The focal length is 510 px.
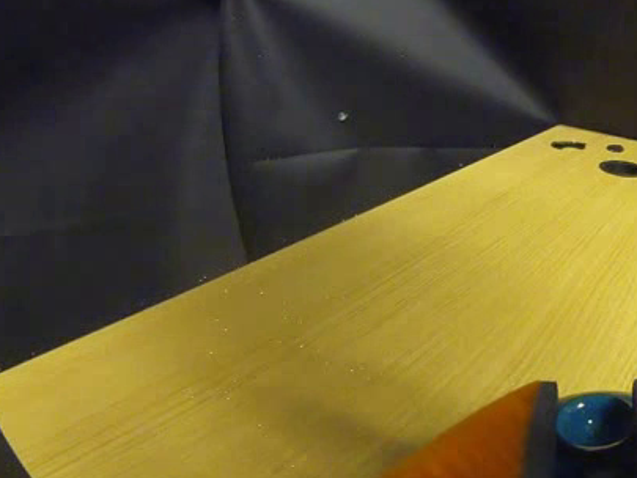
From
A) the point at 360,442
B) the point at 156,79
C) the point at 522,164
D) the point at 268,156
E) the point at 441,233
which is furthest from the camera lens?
the point at 268,156

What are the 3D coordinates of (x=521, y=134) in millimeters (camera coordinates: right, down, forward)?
(283, -168, 646)

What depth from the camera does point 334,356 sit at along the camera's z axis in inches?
10.11

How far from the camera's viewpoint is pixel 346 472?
0.612 ft

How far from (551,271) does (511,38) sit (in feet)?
1.404

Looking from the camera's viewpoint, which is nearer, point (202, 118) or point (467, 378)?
point (467, 378)

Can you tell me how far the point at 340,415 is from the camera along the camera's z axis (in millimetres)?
217

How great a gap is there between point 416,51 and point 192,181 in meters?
0.367

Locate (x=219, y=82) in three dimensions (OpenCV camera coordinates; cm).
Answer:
(-14.5, -21.3, 62.8)

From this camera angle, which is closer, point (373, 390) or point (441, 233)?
point (373, 390)

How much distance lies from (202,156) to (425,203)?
349 millimetres

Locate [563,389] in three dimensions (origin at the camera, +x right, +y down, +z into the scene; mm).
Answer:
(105, 84, 207)

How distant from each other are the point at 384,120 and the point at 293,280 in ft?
1.470

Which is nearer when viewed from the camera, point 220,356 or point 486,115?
point 220,356

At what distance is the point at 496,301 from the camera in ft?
0.930

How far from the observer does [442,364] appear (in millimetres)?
239

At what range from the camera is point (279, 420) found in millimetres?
220

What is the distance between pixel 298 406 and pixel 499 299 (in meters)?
0.143

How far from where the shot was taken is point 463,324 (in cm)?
26.8

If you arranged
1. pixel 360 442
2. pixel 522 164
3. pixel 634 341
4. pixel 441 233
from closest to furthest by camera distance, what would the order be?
pixel 360 442, pixel 634 341, pixel 441 233, pixel 522 164

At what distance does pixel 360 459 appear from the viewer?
19.2cm

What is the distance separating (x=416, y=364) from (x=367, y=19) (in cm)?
55.5

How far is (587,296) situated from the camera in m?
0.274
